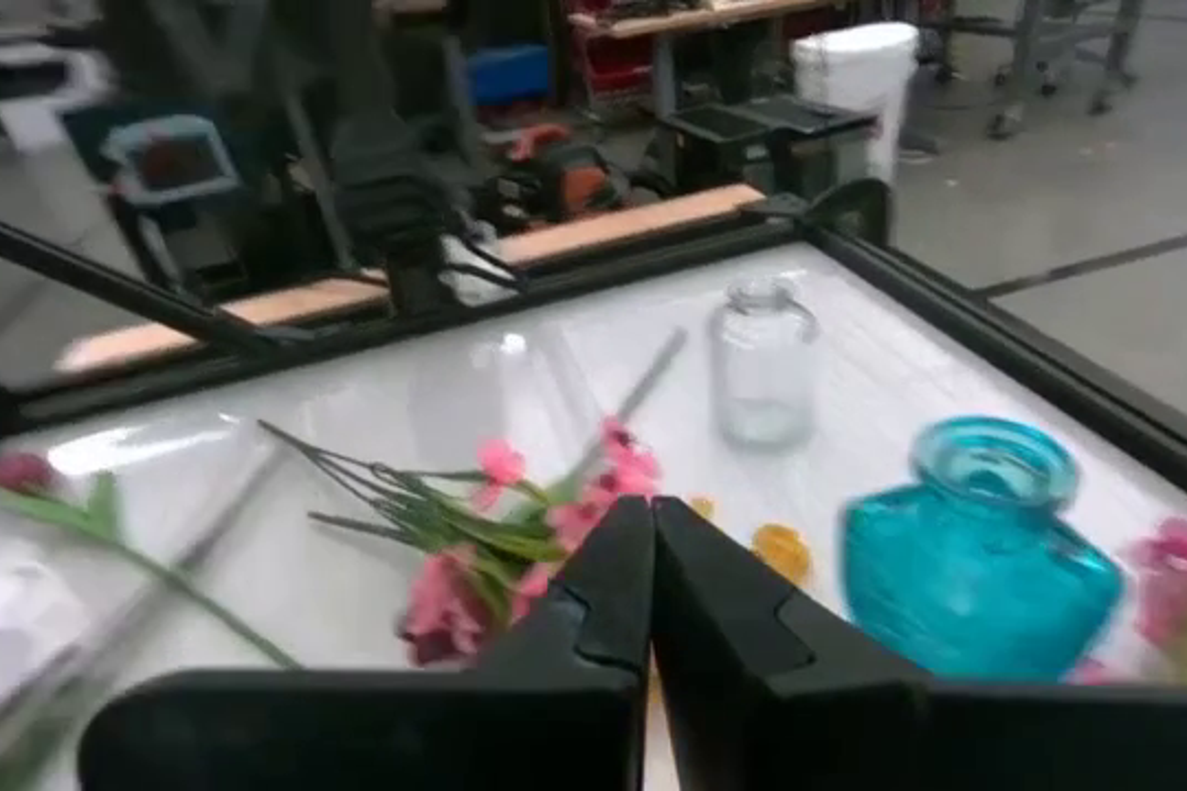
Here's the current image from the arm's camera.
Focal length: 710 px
Input: To make the magenta bud bump the pink blossom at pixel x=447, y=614 by a sideways shove, should the shove go leftward or rightward, as the camera sees it?
Output: rightward
Input: If the pink blossom were turned to face away from the magenta bud, which way would it face in the image, left or right?
Output: right
Input: If the pink blossom and the magenta bud were slid sideways until both sat on one line of sight from the camera, which would block the view of the other, the magenta bud or the pink blossom?
Output: the pink blossom
